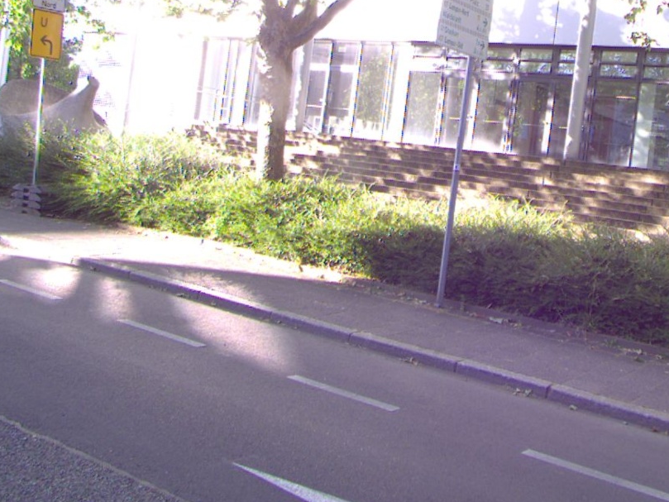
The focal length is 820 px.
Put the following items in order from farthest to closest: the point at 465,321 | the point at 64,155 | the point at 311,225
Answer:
the point at 64,155 > the point at 311,225 > the point at 465,321

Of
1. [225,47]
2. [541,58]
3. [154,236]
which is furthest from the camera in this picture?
[225,47]

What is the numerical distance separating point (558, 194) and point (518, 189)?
3.09 feet

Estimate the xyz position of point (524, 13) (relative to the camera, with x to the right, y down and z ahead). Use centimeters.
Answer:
(547, -657, 2257)

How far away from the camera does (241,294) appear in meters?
9.17

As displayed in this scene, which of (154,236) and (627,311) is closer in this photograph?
(627,311)

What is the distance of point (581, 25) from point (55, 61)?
10818mm

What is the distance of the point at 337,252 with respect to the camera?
34.3 feet

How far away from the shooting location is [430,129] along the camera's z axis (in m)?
26.3

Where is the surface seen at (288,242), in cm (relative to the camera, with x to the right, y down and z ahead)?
(-58, -11, 1099)

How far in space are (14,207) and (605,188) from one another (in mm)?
10972

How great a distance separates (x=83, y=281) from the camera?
9.35 metres

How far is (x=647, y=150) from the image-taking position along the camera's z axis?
70.1 ft

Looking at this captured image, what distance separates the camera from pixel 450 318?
876 cm

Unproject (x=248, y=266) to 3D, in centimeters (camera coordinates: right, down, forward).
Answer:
(-106, 18, 1072)

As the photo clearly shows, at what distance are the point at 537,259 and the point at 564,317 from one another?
1.03 m

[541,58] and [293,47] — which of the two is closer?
[293,47]

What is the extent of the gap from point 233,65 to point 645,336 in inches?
1046

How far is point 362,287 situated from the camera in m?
10.1

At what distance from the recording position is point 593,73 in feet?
70.6

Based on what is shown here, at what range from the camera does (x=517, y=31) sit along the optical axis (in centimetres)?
2264

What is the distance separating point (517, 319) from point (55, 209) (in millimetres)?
8230

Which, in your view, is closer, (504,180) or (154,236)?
(154,236)
